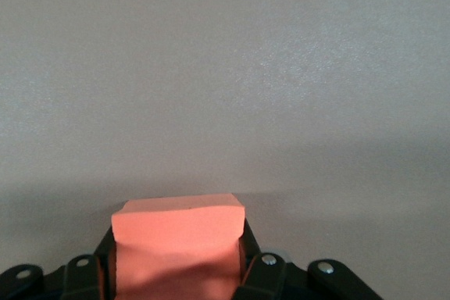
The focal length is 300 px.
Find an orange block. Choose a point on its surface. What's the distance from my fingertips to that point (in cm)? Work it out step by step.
Where the fingertips would meet: pixel (181, 229), depth: about 16.4 cm
Orange block: pixel (178, 255), depth: about 13.1 cm
Forward = object depth - fingertip depth = 13.1 - 16.4 = -3.3 cm
Right of the fingertips: about 0.1 cm
Down from the fingertips: about -0.1 cm
Total distance = sqrt(forward^2 + right^2 + down^2) = sqrt((-3.3)^2 + 0.1^2 + (-0.1)^2) = 3.3 cm
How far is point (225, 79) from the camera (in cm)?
19.4
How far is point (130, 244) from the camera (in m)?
0.13
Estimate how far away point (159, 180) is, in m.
0.19
